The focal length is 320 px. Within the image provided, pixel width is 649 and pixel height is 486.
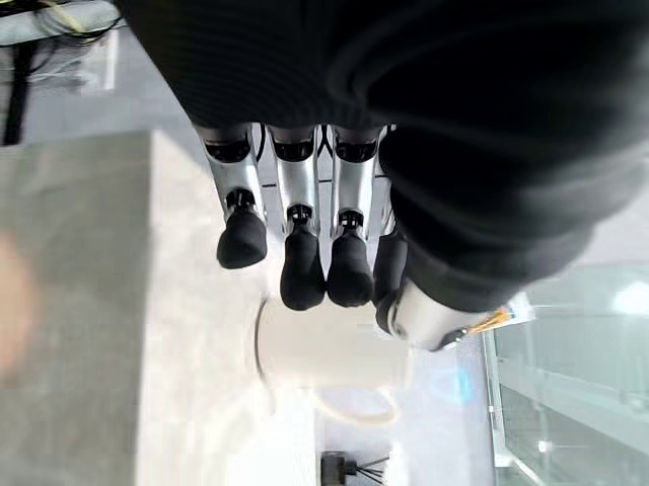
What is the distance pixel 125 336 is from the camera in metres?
0.177

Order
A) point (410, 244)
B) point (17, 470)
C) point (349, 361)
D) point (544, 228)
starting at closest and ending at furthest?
point (544, 228) < point (410, 244) < point (17, 470) < point (349, 361)

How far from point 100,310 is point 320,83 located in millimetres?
181

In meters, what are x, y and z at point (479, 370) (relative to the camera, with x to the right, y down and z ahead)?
(0.301, 0.221, 0.644)

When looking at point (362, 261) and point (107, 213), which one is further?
point (107, 213)

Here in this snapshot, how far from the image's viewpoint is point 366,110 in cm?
6.7

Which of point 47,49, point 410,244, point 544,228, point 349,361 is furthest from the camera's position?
point 47,49

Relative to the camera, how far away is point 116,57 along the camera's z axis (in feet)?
2.281

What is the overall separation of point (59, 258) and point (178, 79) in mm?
167

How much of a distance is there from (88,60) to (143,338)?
2.729ft

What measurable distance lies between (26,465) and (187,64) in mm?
231

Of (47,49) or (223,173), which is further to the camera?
(47,49)

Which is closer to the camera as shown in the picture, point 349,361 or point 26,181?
point 26,181

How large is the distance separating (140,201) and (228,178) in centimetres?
9.0

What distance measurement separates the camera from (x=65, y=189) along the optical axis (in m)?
0.186

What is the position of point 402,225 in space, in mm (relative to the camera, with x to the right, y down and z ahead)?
(17, -9, 77)

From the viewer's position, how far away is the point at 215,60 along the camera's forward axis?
66mm

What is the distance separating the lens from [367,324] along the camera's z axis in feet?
0.931

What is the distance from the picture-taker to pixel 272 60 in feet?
0.210

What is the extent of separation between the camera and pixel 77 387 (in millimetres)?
175

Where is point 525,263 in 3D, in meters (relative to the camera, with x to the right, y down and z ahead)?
(0.039, 0.001, 0.063)

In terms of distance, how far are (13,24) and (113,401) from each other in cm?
93.2

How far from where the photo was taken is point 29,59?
2.294ft
